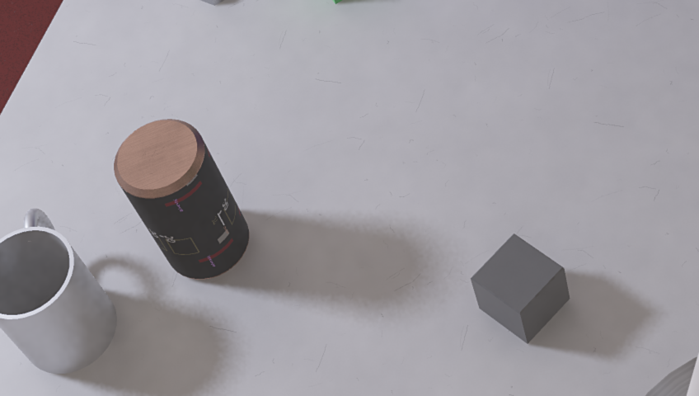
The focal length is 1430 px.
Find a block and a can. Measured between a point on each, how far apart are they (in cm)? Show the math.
Block: pixel (520, 288), depth: about 95.6 cm
Can: pixel (182, 198), depth: about 98.0 cm
Gap in the image plane: about 23.7 cm
Depth gap = 98.0 - 95.6 = 2.4 cm
Straight-line distance = sqrt(gap in the image plane^2 + depth gap^2) = sqrt(23.7^2 + 2.4^2) = 23.8 cm
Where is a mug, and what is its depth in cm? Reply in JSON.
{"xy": [68, 315], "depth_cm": 100.1}
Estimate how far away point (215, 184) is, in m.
1.00
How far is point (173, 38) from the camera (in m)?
1.21
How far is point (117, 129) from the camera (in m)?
1.17
